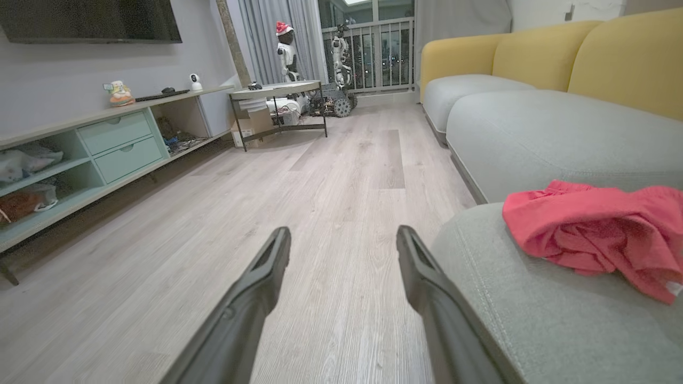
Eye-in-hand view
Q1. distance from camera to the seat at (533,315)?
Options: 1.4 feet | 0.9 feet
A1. 0.9 feet

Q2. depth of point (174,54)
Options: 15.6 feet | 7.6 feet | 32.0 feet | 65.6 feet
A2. 7.6 feet

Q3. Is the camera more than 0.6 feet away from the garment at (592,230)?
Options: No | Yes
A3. Yes

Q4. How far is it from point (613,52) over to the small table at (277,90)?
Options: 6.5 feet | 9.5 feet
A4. 6.5 feet

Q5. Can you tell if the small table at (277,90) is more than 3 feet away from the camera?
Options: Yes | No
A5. Yes

